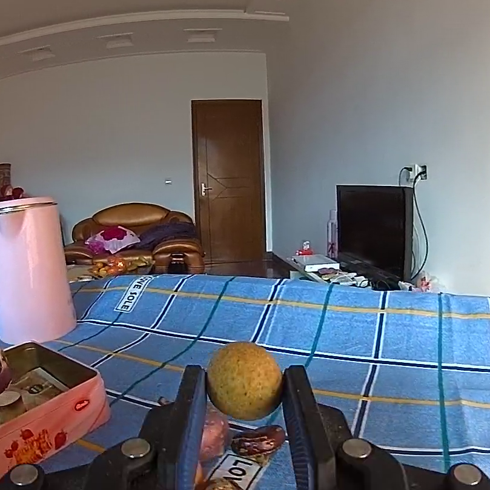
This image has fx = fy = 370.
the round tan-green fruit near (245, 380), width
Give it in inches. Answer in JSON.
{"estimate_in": 0.9}
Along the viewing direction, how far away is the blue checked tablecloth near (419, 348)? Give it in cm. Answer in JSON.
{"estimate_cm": 40.6}
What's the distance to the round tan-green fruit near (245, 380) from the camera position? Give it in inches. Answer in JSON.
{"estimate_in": 4.3}
